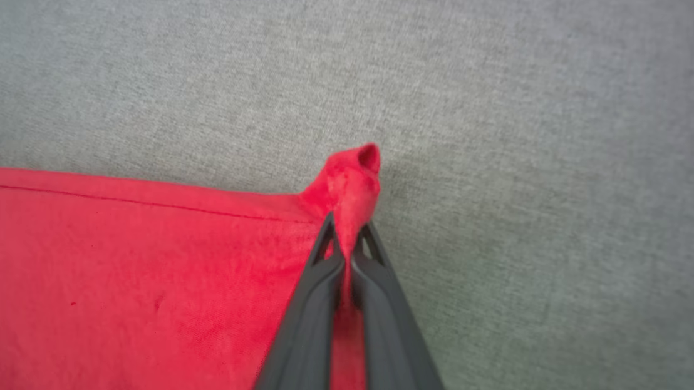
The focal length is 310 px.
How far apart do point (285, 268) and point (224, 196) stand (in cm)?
4.8

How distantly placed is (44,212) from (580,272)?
26.3 centimetres

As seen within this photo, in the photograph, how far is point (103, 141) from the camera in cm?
17.8

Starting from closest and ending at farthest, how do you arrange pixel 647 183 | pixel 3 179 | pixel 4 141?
pixel 647 183 < pixel 3 179 < pixel 4 141

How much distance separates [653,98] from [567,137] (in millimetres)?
44

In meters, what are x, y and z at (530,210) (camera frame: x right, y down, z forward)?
(0.079, 0.007, 0.132)

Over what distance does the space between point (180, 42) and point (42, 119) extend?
4.16 inches

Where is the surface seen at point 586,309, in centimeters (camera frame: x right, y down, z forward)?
(9.7, 4.6, 12.0)

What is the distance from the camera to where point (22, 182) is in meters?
0.171

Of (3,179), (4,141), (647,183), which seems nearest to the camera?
(647,183)

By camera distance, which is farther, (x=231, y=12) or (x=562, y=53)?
(x=231, y=12)

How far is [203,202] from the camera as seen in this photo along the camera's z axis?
0.481ft

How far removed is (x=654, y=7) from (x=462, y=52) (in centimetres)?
9.7

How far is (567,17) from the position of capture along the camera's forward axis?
0.492ft

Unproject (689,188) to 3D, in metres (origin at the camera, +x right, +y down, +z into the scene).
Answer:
(0.145, -0.003, 0.123)

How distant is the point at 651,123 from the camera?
5.17 inches

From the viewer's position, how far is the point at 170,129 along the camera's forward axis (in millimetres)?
171

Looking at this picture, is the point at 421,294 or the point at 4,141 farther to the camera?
the point at 4,141

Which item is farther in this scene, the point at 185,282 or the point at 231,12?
the point at 231,12

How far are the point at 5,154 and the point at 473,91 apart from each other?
0.958 ft

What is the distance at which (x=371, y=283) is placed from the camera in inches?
2.91

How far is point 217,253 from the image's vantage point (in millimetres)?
141

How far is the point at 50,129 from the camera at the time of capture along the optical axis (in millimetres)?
188
